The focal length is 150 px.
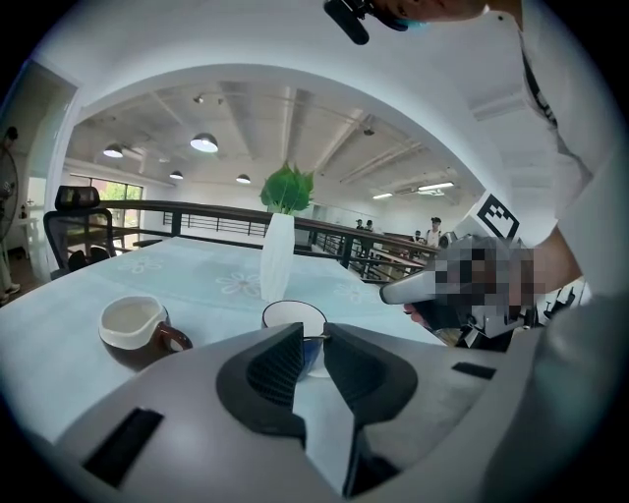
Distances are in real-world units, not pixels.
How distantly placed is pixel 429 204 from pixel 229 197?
7308mm

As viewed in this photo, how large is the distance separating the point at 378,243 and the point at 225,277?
3.670ft

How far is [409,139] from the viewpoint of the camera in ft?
8.503

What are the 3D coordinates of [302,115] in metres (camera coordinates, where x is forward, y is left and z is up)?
(2.814, 0.294, 3.264)

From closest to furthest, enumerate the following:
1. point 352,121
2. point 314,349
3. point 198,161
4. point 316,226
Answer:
point 314,349 → point 316,226 → point 352,121 → point 198,161

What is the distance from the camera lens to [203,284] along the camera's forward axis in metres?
0.342

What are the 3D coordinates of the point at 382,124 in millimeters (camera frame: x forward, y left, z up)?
(2388, -1438, 2677)

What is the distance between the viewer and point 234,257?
612 millimetres

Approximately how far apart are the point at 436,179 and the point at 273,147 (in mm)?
5332

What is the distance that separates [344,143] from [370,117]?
1395 millimetres

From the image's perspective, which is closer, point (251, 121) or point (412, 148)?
point (412, 148)

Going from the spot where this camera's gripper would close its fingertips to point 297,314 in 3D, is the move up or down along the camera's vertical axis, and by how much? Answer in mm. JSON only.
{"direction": "down", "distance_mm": 28}

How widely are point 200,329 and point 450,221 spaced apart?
5959 mm

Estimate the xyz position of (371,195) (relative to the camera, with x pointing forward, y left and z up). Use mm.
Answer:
(5273, -2204, 2155)

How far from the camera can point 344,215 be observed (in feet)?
17.287

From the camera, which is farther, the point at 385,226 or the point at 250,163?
the point at 385,226

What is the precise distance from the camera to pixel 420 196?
4.631 metres

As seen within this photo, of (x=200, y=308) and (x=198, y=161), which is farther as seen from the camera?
(x=198, y=161)

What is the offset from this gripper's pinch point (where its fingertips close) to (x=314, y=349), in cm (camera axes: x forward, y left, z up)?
(2.7, 0.7, -4.8)

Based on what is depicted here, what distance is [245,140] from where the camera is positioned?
3.805 metres

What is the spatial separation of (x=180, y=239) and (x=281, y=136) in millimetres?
4482

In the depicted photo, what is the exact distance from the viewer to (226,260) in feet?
1.803

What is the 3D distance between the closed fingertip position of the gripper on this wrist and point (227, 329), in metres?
0.217

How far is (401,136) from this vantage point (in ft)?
8.399

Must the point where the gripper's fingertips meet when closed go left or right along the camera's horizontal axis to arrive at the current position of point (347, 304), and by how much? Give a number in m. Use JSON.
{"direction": "right", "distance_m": 0.088}

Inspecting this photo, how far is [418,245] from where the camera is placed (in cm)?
129.3

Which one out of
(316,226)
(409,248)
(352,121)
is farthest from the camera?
(352,121)
